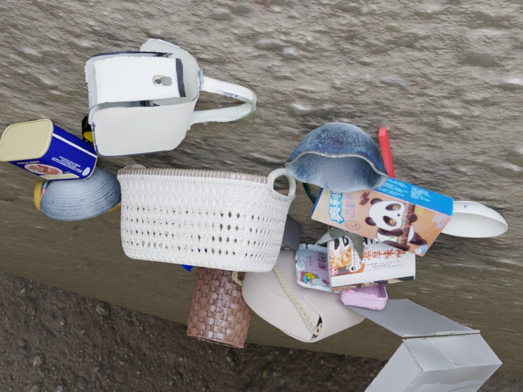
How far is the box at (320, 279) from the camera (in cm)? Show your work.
Opposite edges: (295, 258), (387, 299)
Real size ≈ 17.5 cm
Apparent size = √((387 - 295)² + (299 - 258)²) = 101 px
Focal length ≈ 640 px
Distance from the camera = focal length × real size / apparent size = 640 × 17.5 / 101 = 110.9 cm
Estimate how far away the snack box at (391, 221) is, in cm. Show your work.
Opposite edges: (322, 189), (443, 230)
Real size ≈ 15.9 cm
Apparent size = √((443 - 322)² + (230 - 189)²) = 128 px
Distance from the camera = focal length × real size / apparent size = 640 × 15.9 / 128 = 79.5 cm
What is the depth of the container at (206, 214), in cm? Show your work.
Opposite edges: (120, 219), (286, 220)
Real size ≈ 23.4 cm
Apparent size = √((286 - 120)² + (220 - 219)²) = 166 px
Distance from the camera = focal length × real size / apparent size = 640 × 23.4 / 166 = 90.2 cm
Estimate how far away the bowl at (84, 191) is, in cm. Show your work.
Opposite edges: (39, 208), (120, 185)
Real size ≈ 13.1 cm
Apparent size = √((120 - 39)² + (208 - 185)²) = 84 px
Distance from the camera = focal length × real size / apparent size = 640 × 13.1 / 84 = 99.8 cm
